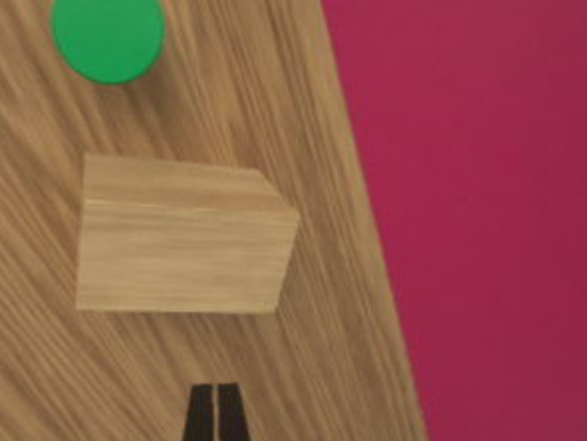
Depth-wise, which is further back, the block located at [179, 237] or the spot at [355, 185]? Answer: The spot at [355, 185]
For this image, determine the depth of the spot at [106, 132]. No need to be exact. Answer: 208 mm
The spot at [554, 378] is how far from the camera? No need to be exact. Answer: 1589 mm
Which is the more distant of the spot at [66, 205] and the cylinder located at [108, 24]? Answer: The spot at [66, 205]
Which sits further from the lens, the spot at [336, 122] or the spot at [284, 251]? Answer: The spot at [336, 122]
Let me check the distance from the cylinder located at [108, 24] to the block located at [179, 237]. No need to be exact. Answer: 79 mm
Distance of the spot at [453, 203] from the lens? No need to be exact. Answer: 1149 mm
